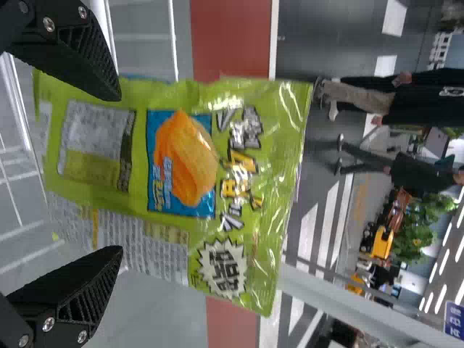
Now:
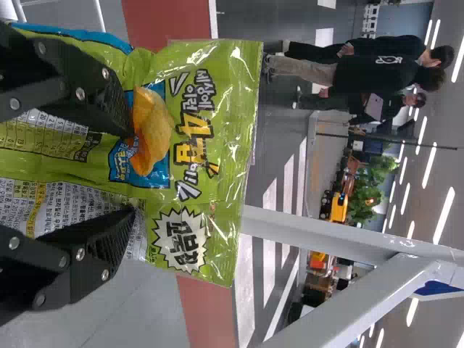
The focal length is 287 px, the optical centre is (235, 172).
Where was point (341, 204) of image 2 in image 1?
[385, 239]
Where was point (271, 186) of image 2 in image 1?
[311, 211]
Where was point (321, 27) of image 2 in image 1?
[383, 55]
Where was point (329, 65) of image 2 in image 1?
[387, 94]
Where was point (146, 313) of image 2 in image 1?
[172, 319]
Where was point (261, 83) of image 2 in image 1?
[313, 107]
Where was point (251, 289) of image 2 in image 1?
[277, 314]
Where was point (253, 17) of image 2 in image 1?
[313, 42]
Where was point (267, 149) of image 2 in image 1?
[311, 173]
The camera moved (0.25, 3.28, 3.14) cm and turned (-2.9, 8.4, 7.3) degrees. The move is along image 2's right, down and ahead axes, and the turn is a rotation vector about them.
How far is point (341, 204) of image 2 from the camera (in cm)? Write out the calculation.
Same point in image 1: (385, 239)
Lens distortion: small
Without the rotation = (385, 239) rotated by (2.9, -8.4, -7.3) degrees = (340, 205)
Disparity in x = 340 - 341 = -1 px, too small to triangulate
Depth by eye ~ 833.5 cm
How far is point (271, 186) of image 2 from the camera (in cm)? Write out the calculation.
Same point in image 1: (311, 211)
Lens distortion: small
Without the rotation = (311, 211) rotated by (2.9, -8.4, -7.3) degrees = (270, 188)
Disparity in y = 188 - 186 = 2 px, too small to triangulate
Depth by eye ~ 411.6 cm
